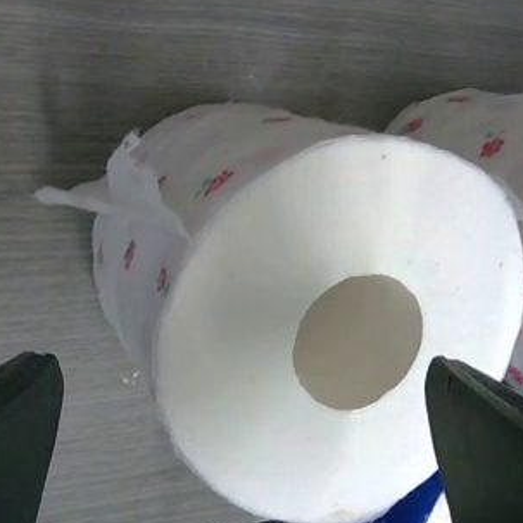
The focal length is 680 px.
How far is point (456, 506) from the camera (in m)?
0.127
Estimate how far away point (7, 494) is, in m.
0.116
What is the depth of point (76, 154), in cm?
24.6
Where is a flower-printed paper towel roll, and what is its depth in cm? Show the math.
Position in the image: (292, 263)
Endpoints: (151, 381), (502, 191)
Span in pixels = √((502 − 151)² + (381 − 191)²) = 399 px
Physical span ≈ 10.3 cm
Depth = focal length × physical span ÷ span in pixels = 680 × 10.3 ÷ 399 = 17.6 cm
